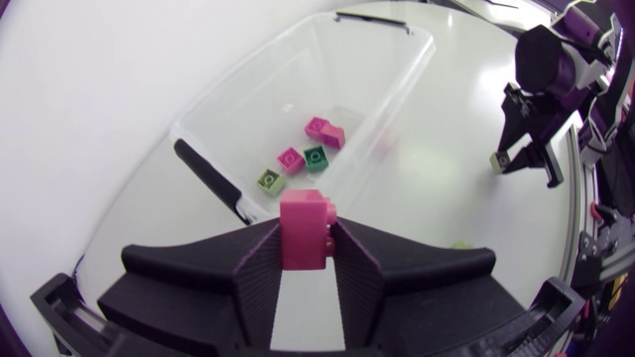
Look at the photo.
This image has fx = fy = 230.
Question: the red brick at [305, 230] further from lens than the surface at [406, 162]
Reply YES or NO.
Answer: NO

Question: Depth estimate for the surface at [271, 98], please. In cm, please. Round it.
Answer: Its depth is about 30 centimetres.

Question: is the surface at [159, 134] closer than 25 centimetres to the camera
Reply YES or NO.
Answer: NO

Question: From this vantage point, how far off is the surface at [473, 33], in cm? Round it.
Answer: Roughly 50 centimetres from the viewpoint.

Question: I need to know which of the surface at [472, 278] and the surface at [236, 115] is farther from the camera.
Answer: Probably the surface at [236, 115].

Question: Next, the distance between the surface at [127, 76] and the red brick at [305, 230]. In cm, please. Round it.
Answer: They're about 54 centimetres apart.

Question: Length of the straight line joining the surface at [236, 115] and the surface at [472, 278], in cm? Round it.
Answer: About 27 centimetres.

Question: Give me the direct distance from the surface at [159, 134] to the surface at [406, 162]. In cm, please. Round it.
Answer: Approximately 57 centimetres.

